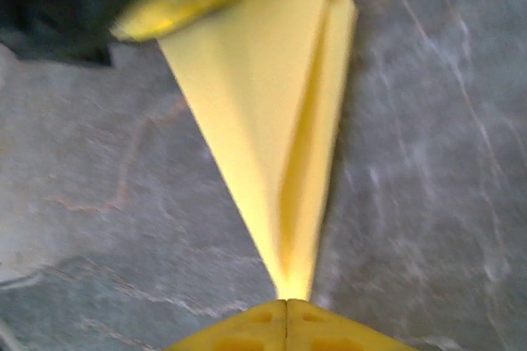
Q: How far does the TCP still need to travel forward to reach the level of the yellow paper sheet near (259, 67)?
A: 48 millimeters.
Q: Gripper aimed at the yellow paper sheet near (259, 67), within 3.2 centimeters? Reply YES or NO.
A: NO.
